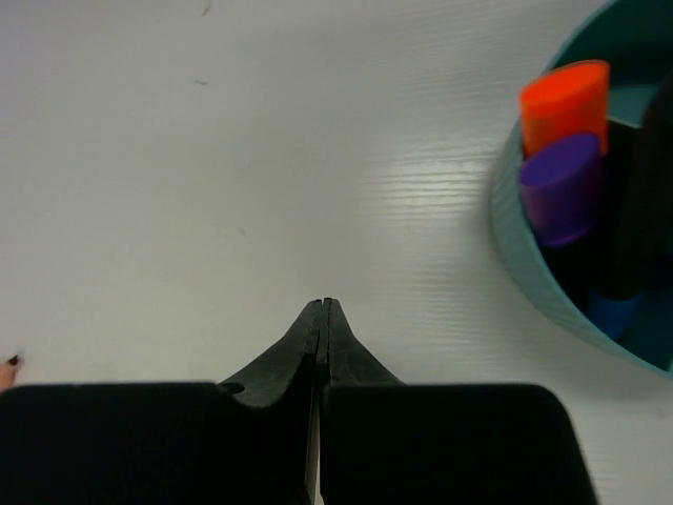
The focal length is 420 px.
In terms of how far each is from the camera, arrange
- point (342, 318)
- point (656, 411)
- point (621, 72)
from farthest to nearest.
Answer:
point (656, 411) → point (621, 72) → point (342, 318)

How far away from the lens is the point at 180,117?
0.279 m

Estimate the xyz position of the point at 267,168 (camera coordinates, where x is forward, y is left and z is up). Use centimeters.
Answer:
(26.4, 4.5, 5.5)

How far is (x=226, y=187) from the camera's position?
0.269 m

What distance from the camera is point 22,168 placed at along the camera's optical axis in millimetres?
302

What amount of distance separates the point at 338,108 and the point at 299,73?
0.036m

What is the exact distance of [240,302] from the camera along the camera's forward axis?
0.262m

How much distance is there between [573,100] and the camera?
0.408ft

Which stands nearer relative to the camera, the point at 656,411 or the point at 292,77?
the point at 656,411

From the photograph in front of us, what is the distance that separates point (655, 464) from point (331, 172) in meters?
0.233

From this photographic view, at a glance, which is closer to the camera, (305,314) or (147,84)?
(305,314)

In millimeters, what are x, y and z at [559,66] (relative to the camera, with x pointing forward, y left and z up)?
(154, -83, 71)

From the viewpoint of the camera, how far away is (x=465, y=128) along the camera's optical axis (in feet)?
0.790

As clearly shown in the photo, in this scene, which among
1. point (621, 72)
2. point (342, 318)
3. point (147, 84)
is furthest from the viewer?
point (147, 84)

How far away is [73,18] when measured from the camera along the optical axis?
30.2cm

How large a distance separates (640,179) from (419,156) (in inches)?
5.75

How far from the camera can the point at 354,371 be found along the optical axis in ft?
0.272

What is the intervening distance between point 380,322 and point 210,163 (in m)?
0.149

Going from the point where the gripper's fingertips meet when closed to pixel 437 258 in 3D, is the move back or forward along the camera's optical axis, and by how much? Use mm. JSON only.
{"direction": "forward", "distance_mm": 90}

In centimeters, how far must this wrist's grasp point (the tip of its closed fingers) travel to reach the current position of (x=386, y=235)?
10.7

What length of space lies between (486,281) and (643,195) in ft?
0.414

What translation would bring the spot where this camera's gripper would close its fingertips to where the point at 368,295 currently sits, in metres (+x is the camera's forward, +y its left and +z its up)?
(0.097, -0.023, -0.004)

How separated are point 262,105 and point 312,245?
0.320 ft

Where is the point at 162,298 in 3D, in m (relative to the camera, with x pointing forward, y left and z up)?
(0.273, 0.116, -0.028)

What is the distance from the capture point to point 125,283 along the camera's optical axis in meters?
0.279

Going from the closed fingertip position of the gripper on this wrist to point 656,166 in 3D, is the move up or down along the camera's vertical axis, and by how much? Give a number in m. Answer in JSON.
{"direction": "up", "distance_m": 0.042}

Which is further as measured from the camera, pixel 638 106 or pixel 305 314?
pixel 638 106
